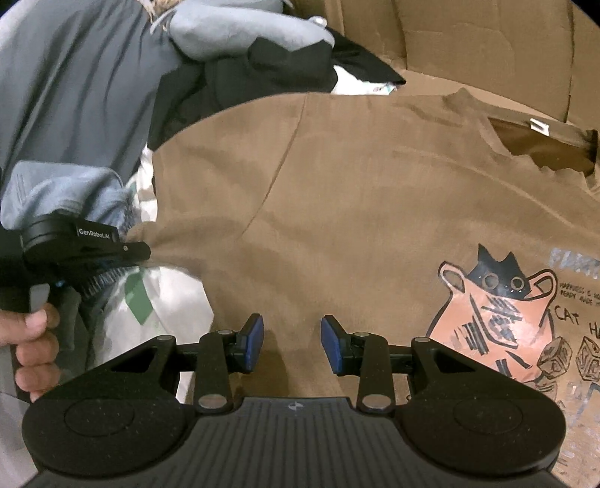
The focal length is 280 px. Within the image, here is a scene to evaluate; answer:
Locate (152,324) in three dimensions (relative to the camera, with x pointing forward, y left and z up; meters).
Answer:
(0.220, 0.137, -0.061)

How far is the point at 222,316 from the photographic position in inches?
7.95

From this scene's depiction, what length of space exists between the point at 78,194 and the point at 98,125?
0.209 meters

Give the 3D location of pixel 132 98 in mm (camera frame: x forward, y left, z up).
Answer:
(323, 269, 249)

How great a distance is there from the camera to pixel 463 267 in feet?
0.544

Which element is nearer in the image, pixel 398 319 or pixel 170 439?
pixel 170 439

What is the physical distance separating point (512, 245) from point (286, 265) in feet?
0.567

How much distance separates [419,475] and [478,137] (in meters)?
0.295

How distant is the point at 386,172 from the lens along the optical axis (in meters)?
0.222

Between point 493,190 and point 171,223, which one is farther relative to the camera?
point 171,223

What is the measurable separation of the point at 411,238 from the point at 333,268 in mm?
61

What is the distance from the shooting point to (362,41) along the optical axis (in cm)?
42.2

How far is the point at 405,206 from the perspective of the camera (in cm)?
20.5

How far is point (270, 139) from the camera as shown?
10.37 inches

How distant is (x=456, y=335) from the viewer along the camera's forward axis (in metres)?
0.146

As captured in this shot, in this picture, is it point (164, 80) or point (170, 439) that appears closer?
point (170, 439)

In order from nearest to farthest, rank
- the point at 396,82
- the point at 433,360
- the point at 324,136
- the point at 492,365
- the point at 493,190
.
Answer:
the point at 433,360 < the point at 492,365 < the point at 493,190 < the point at 324,136 < the point at 396,82

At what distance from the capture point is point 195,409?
0.178ft

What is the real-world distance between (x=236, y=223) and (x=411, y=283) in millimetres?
155

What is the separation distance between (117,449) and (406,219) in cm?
21.0

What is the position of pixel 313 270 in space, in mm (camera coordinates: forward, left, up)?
(203, -7, -9)

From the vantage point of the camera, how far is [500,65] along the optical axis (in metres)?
0.270

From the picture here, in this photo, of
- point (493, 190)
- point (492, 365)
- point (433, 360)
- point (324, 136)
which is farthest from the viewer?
point (324, 136)
